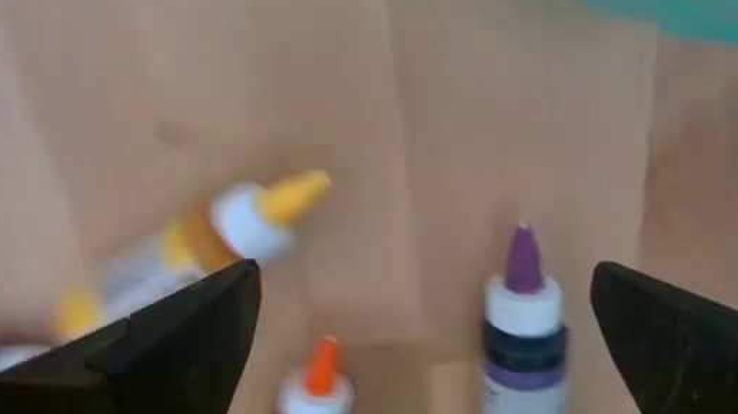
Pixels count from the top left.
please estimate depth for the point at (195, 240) 16.1 centimetres
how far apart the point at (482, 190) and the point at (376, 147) 4.4 centimetres
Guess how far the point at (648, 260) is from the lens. 18.5 centimetres
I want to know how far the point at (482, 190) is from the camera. 17.8 centimetres
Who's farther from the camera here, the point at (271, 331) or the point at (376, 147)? The point at (271, 331)
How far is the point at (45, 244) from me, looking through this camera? 19.5 centimetres
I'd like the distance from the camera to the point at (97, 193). 18.6 centimetres
